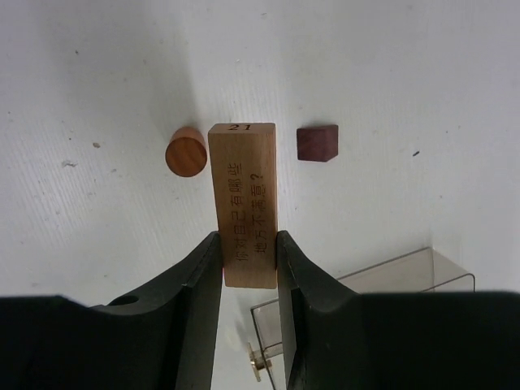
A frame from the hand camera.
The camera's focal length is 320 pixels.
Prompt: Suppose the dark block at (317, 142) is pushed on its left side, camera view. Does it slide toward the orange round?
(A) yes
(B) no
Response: B

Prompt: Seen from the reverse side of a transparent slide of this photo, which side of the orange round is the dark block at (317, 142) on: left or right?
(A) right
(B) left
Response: B

